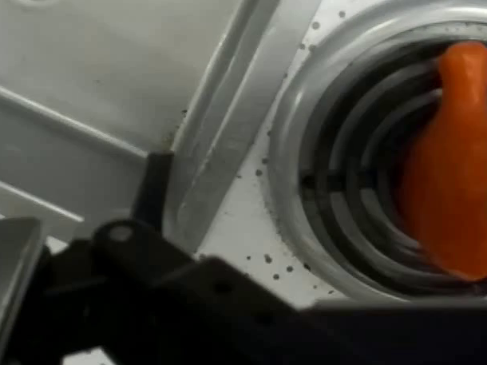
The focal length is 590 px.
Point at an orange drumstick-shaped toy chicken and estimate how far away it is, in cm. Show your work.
Location: (452, 156)
Edge pixels: (439, 58), (461, 277)
Span in pixels = √((461 − 439)² + (277 − 58)²) = 220 px
Actual span ≈ 7.8 cm
Depth = focal length × actual span ÷ span in pixels = 590 × 7.8 ÷ 220 = 20.9 cm
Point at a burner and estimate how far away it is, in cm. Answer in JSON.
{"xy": [360, 100], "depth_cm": 21.4}
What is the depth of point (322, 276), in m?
0.230
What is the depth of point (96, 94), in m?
0.295
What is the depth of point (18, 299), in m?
0.094
